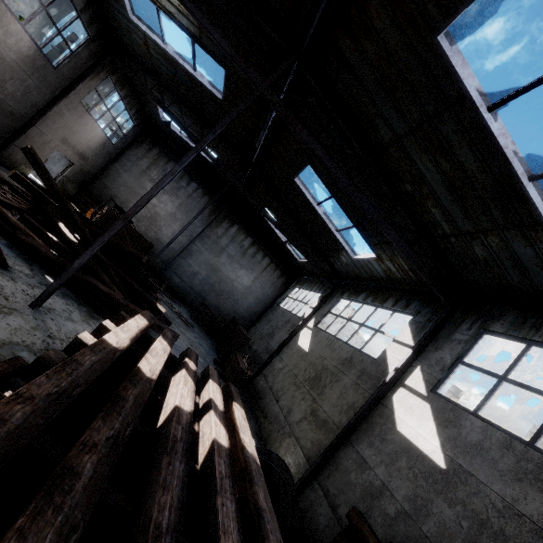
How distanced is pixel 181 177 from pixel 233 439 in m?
21.7

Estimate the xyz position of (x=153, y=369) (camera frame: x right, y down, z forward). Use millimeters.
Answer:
(-1318, 1105, 3245)

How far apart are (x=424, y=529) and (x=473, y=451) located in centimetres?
166

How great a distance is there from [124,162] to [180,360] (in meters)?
21.4

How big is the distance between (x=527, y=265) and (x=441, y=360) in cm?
294

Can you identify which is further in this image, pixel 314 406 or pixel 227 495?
pixel 314 406

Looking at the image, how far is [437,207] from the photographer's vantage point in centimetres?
749

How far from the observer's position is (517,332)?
6.80 meters

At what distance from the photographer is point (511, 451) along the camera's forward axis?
5174 mm

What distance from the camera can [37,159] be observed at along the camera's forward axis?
26.6 feet

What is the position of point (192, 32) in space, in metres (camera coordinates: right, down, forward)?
(-2.56, -7.68, 9.80)

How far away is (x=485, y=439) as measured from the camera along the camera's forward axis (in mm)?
5607

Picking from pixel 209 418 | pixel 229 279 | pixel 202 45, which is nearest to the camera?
pixel 209 418

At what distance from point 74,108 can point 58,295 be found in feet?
39.5

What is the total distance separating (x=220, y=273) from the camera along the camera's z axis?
911 inches

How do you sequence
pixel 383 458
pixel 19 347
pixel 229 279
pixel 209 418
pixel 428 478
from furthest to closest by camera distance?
pixel 229 279, pixel 383 458, pixel 428 478, pixel 19 347, pixel 209 418

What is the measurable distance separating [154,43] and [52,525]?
15.1 m

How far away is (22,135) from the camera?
44.5 feet

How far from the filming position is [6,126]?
494 inches

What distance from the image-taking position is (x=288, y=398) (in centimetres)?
1173

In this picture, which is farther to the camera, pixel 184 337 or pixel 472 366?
pixel 184 337

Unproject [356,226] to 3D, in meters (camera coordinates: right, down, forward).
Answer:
(2.32, -1.22, 8.20)

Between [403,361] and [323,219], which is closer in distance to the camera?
[403,361]
